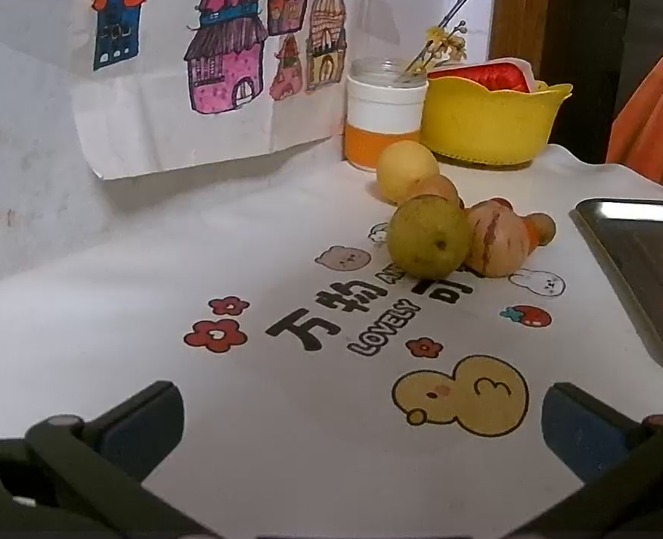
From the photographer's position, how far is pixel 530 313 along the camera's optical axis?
12.55 inches

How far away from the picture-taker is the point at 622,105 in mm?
830

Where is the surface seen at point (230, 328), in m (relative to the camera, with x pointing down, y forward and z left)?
(0.031, 0.284, 0.052)

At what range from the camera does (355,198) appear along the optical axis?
1.585ft

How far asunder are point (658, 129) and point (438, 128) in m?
0.496

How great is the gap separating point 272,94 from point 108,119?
157mm

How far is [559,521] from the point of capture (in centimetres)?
6.2

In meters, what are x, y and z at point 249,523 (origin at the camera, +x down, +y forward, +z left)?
(0.086, 0.175, 0.029)

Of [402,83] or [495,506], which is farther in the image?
[402,83]

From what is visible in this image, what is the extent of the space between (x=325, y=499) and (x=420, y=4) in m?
0.634

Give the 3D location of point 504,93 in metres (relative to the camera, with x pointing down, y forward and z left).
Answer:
(-0.177, 0.527, -0.174)

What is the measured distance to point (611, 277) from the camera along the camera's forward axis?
14.65 inches

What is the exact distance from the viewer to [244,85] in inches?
16.56

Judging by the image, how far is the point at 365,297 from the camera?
0.326 m

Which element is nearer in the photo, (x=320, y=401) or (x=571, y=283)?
(x=320, y=401)

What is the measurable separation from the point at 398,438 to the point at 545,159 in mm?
557

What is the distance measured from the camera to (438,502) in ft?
0.615

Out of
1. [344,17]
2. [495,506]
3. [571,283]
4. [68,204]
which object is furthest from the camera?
[344,17]

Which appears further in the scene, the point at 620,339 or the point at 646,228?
the point at 646,228

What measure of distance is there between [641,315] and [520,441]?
165mm

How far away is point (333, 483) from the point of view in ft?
0.640

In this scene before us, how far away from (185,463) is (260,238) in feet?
0.699

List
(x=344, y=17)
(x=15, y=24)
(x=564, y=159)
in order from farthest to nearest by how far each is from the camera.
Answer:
1. (x=564, y=159)
2. (x=344, y=17)
3. (x=15, y=24)
